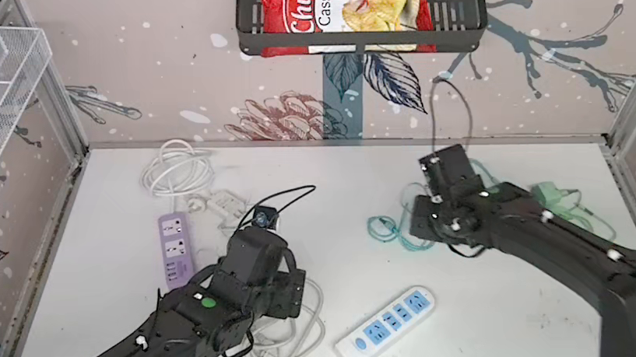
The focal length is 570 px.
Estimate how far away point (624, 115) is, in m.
1.241
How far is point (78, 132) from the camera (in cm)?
125.3
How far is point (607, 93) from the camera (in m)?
1.216
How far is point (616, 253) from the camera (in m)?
0.561
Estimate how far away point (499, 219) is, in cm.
66.7
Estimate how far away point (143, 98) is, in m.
1.207
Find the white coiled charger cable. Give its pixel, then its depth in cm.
(187, 170), 119.5 cm
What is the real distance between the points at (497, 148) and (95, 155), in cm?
89.3
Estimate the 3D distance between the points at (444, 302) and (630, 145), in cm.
62.9
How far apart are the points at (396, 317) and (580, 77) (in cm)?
65.4
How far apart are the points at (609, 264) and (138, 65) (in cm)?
92.6
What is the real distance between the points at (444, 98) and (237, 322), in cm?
78.5
